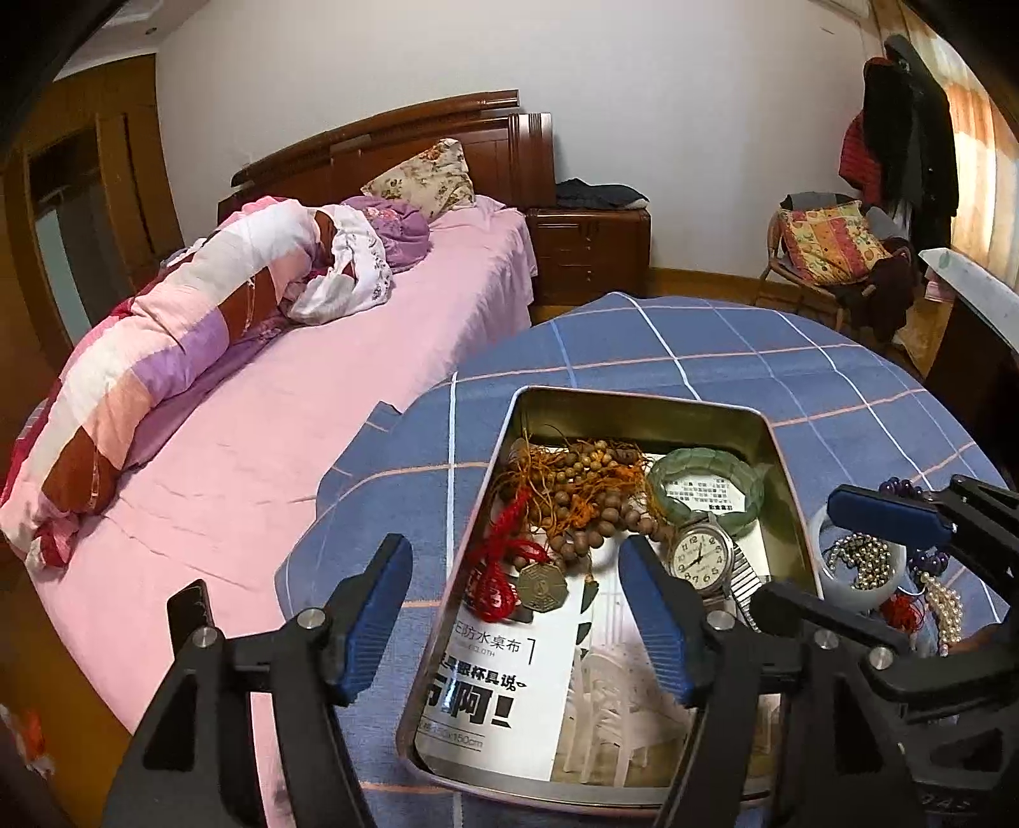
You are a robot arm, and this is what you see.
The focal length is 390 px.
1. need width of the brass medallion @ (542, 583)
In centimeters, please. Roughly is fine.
roughly 2 centimeters
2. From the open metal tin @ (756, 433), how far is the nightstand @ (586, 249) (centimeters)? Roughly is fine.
roughly 158 centimeters
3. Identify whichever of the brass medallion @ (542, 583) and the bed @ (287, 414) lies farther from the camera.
the bed
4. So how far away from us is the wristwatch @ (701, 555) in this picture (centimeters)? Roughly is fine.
roughly 16 centimeters
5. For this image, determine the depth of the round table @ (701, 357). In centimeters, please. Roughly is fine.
roughly 31 centimeters
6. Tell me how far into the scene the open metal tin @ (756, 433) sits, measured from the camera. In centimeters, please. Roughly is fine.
roughly 20 centimeters
